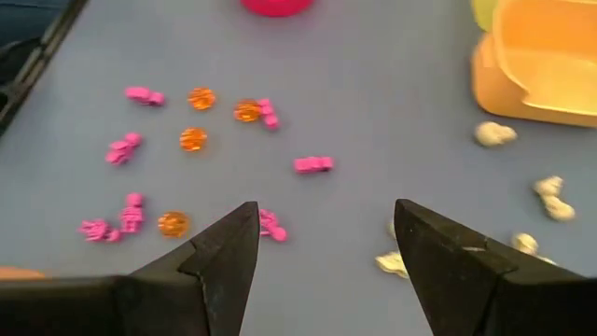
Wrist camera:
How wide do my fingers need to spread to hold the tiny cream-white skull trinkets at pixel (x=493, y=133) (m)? Around 0.022 meters
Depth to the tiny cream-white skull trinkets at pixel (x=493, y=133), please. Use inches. Around 11.0 inches
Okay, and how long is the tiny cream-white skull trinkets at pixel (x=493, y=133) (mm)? Around 38 millimeters
